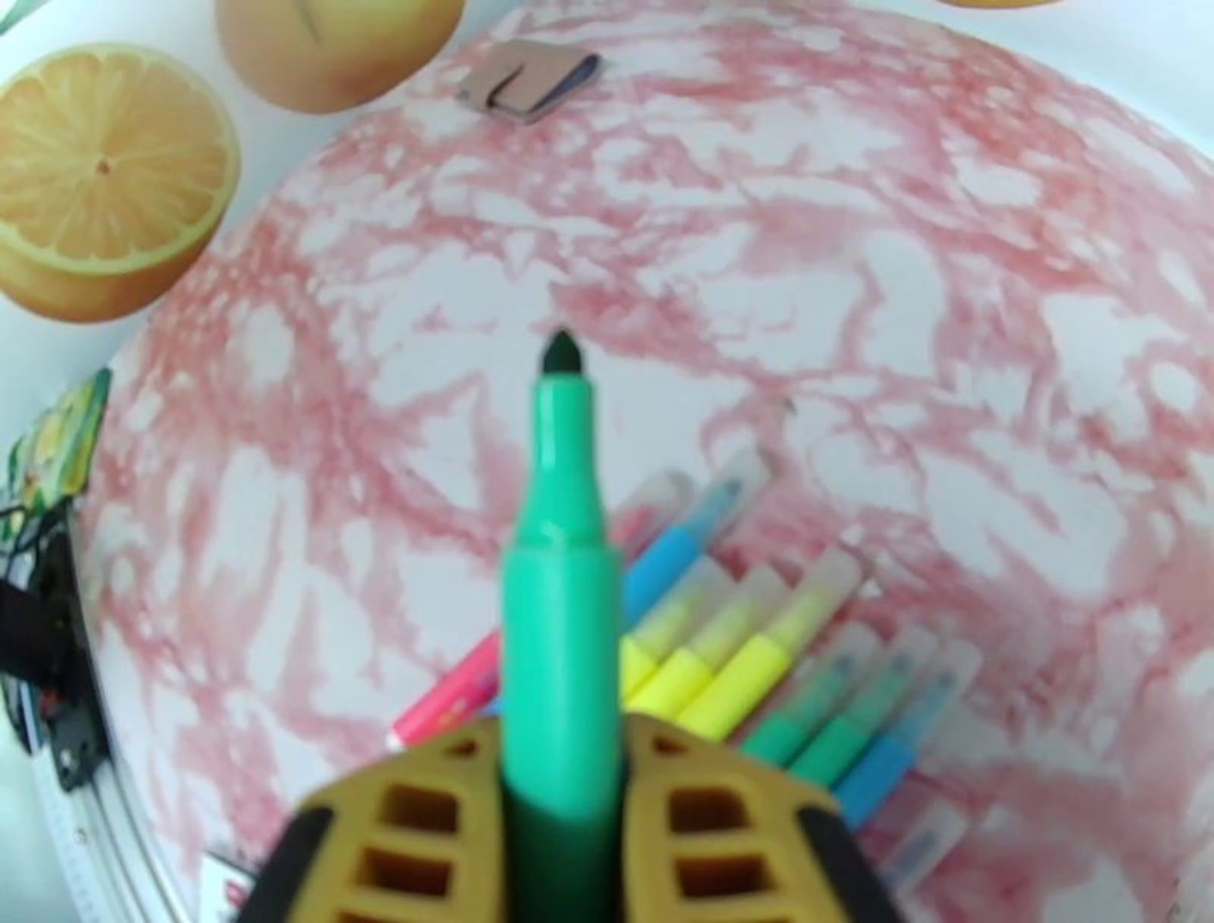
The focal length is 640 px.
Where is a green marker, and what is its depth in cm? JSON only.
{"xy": [562, 723], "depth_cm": 6.7}
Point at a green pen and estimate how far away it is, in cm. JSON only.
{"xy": [832, 752], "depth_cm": 14.9}
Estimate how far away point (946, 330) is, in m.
0.213
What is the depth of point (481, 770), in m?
0.071
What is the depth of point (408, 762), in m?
0.072
